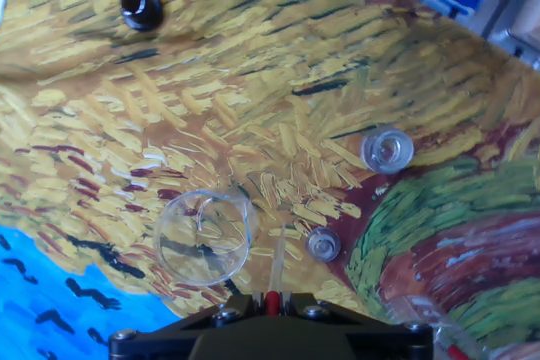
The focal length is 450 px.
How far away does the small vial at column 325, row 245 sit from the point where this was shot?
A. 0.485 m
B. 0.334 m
A. 0.485 m
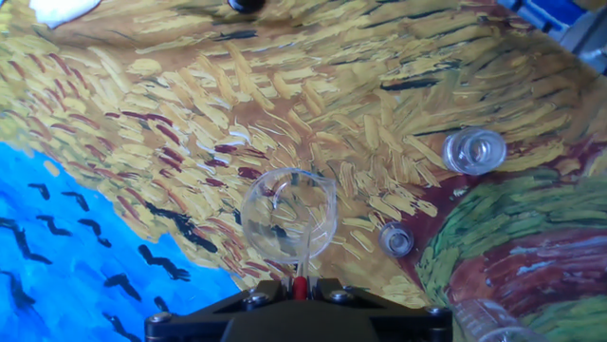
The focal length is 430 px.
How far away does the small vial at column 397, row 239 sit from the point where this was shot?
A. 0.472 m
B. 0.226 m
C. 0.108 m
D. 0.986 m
A. 0.472 m
